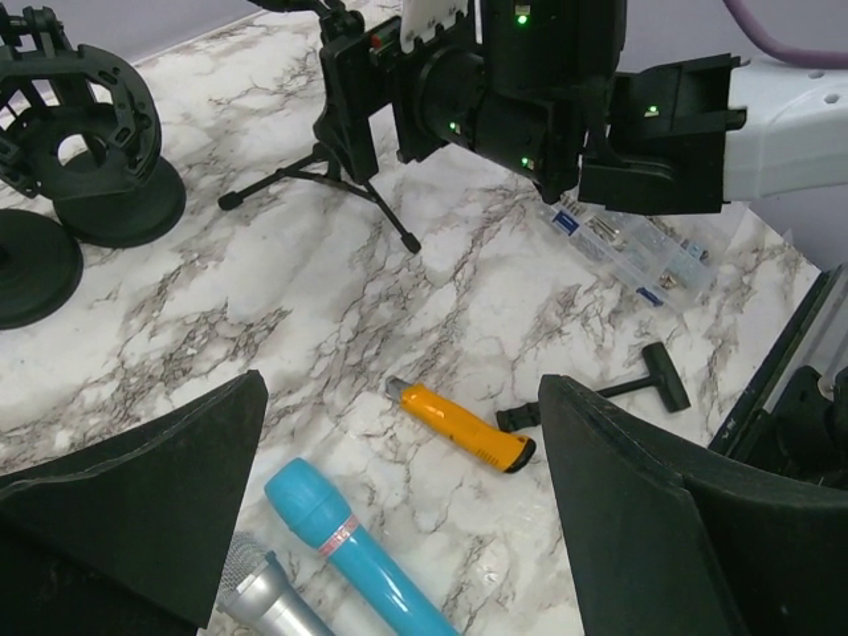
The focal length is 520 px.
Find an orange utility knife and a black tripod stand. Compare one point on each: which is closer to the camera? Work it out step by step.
Orange utility knife: at (508, 451), depth ≈ 44.7 cm
Black tripod stand: at (337, 149), depth ≈ 39.6 cm
Comparison: 39.6 < 44.7
Answer: black tripod stand
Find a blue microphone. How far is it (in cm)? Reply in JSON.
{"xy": [310, 504], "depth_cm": 37.7}
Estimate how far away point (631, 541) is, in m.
0.089
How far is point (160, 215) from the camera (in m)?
0.471
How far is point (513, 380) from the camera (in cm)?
50.3
